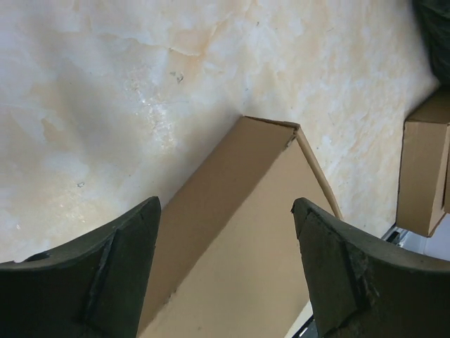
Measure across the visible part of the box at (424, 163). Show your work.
Real size ≈ 27.4 cm
Endpoints: (419, 234), (429, 97)
Size in pixels = √((429 - 419)² + (234 - 97)²) = 137 px
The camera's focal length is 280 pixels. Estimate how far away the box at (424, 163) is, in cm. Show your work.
Distance = focal length · real size / size in pixels = 280 · 27.4 / 137 = 56.0 cm
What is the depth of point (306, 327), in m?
0.461
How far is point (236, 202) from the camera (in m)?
0.190
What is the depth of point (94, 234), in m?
0.095
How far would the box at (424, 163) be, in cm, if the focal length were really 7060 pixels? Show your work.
Distance = focal length · real size / size in pixels = 7060 · 27.4 / 137 = 1412.0 cm
